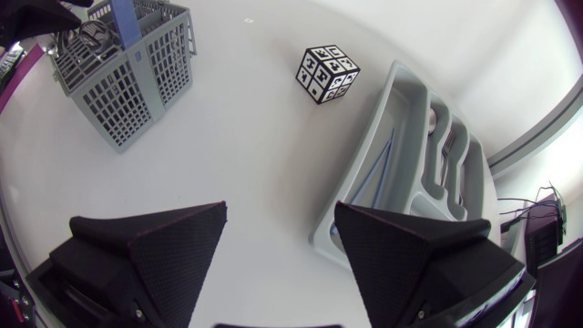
Need the camera-distance difference: the spot at (x=208, y=22) minus the spot at (x=365, y=302). Answer in cm.
27.5
Depth to the spot at (x=181, y=124), please. Answer in cm.
23.3
The spot at (x=208, y=22) to the spot at (x=393, y=178), how far (cm)?
44.2
